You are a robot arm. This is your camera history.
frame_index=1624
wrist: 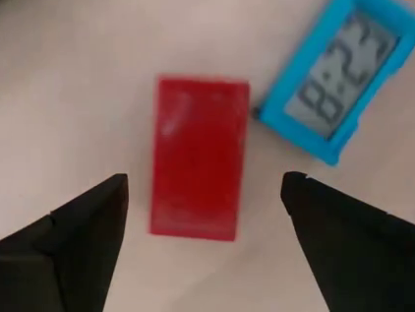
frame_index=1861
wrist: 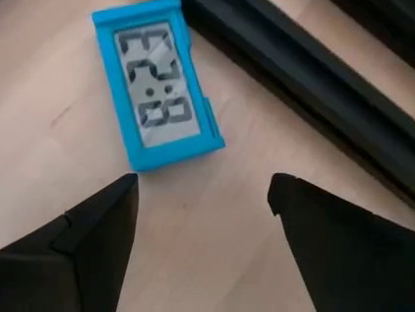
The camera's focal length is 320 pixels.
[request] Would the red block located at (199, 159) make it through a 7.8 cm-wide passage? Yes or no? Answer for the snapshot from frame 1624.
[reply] yes
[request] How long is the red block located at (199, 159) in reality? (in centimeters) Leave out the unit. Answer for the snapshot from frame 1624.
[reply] 6.1
